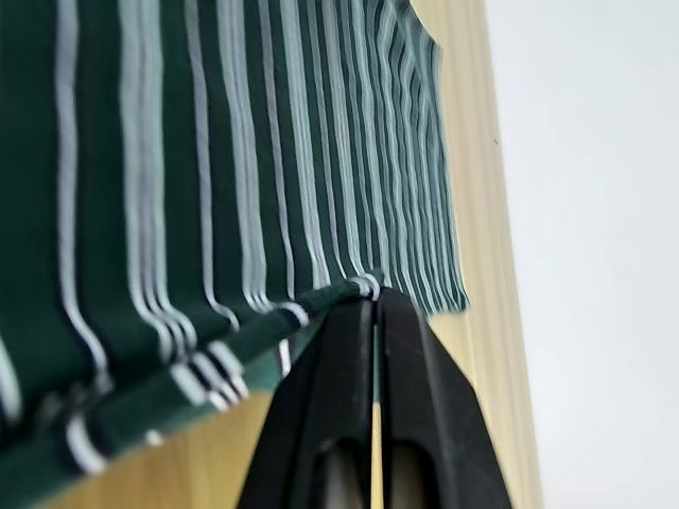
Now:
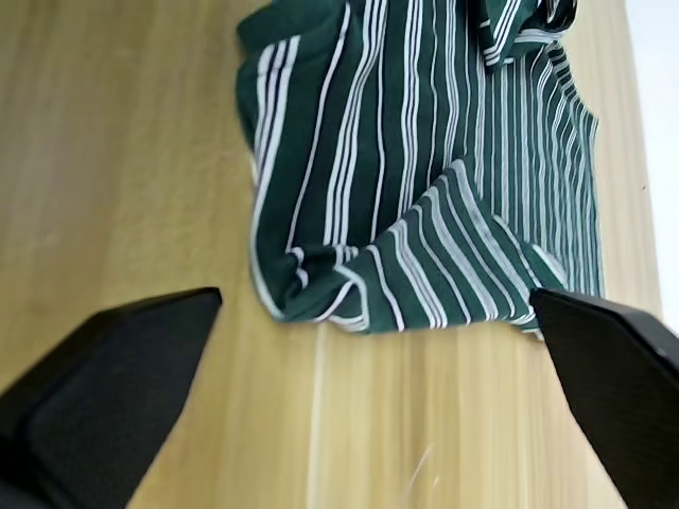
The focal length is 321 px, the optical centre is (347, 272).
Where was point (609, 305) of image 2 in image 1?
on the gripper
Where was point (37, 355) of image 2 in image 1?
out of view
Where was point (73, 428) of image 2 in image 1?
on the gripper
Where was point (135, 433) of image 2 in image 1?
on the gripper
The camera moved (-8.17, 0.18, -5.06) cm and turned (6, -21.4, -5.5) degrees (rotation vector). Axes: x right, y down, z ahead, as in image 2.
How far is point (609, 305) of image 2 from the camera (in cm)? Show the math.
Same point in image 1: it moves with the camera, so can't triangulate
Depth ~ 6.7 cm
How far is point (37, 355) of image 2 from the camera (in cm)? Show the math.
Same point in image 1: out of view, so can't triangulate
Depth ~ 9.7 cm
